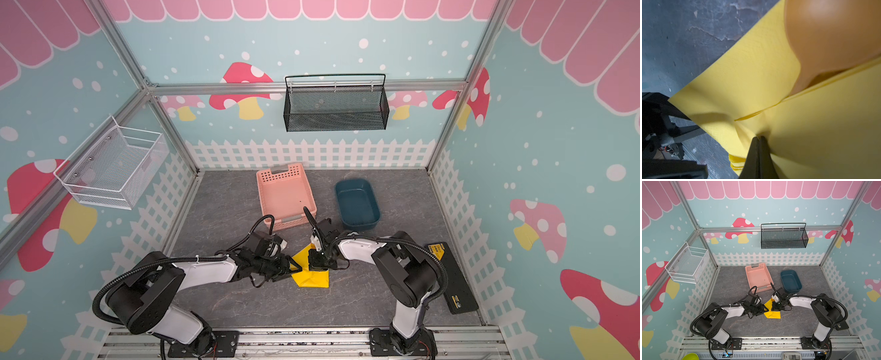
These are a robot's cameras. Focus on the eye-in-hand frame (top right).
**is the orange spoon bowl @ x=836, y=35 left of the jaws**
no

